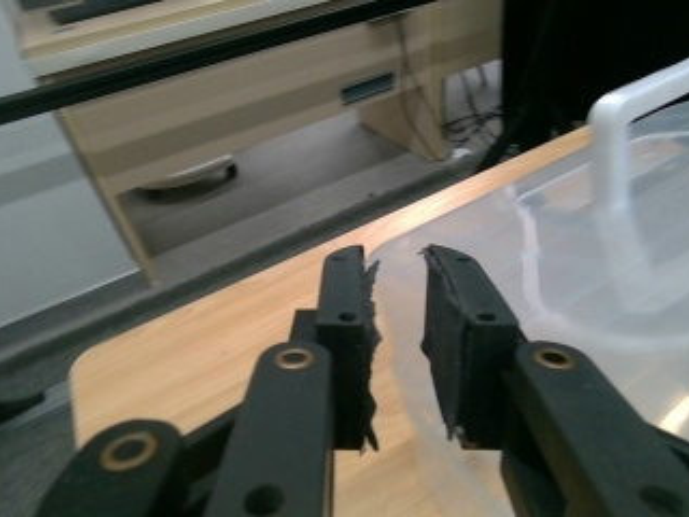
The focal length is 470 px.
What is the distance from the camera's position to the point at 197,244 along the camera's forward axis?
5.482ft

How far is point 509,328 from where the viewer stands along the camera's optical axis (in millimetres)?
76

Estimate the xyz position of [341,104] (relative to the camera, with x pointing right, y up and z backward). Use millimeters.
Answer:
(-11, 527, -1598)

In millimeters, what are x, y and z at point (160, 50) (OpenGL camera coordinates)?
(-468, 529, -1184)

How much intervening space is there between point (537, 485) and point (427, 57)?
1.782 meters

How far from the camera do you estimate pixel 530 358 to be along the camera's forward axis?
0.071 meters

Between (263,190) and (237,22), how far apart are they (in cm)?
75.0

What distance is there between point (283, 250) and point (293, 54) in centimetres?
61.8

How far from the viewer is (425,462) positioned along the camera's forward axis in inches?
12.33

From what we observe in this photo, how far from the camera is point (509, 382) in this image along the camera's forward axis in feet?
0.244

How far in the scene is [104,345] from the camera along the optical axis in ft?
1.598

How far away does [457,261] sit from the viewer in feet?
0.325

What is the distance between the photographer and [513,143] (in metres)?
1.534

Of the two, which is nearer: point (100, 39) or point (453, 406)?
point (453, 406)

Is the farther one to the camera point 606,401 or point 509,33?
point 509,33

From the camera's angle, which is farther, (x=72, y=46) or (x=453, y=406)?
(x=72, y=46)

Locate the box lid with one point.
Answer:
(666,248)

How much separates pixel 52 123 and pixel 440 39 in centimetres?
124.8
